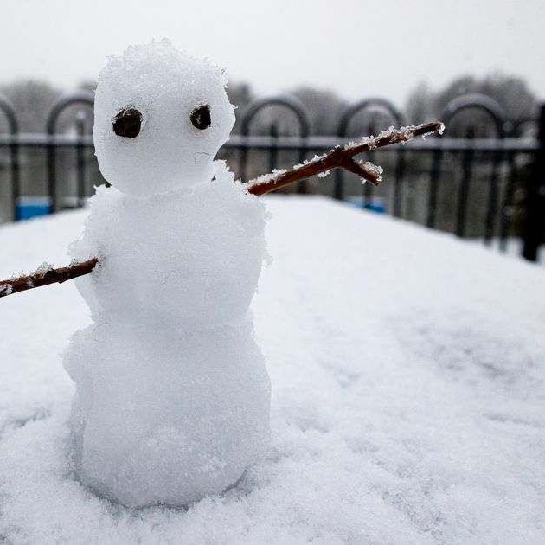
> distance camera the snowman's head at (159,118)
11.0 in
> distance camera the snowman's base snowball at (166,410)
11.7 in
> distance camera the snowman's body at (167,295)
11.4 in
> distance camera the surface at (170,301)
11.4 in
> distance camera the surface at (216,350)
12.1 in
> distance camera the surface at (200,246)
11.3 in
